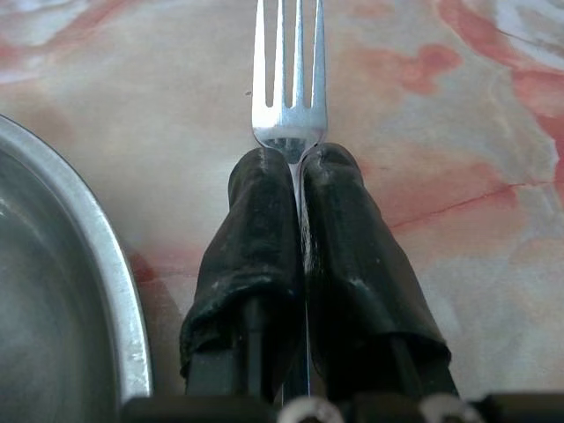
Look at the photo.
**Question:** what depth is the spot at (x=491, y=119) at
Answer in cm. Answer in JSON.
**Answer:** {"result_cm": 15.2}

**Question:** I'm trying to tell which is farther from the camera, the spot at (x=26, y=213) or the spot at (x=367, y=79). Answer in JSON.
**Answer:** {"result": "spot at (x=367, y=79)"}

**Question:** Camera distance of the spot at (x=491, y=61) (cm)? Answer in JSON.
**Answer:** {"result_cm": 17.5}

**Question:** distance camera the spot at (x=215, y=134)
Answer in cm. Answer in JSON.
**Answer:** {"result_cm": 13.5}

**Question:** Work out how far the spot at (x=485, y=115) is from the camera's viewpoint. Answer in cm. Answer in JSON.
**Answer:** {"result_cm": 15.3}

**Question:** Depth of the spot at (x=374, y=102) from the viewer (cm)? Answer in JSON.
**Answer:** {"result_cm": 15.0}

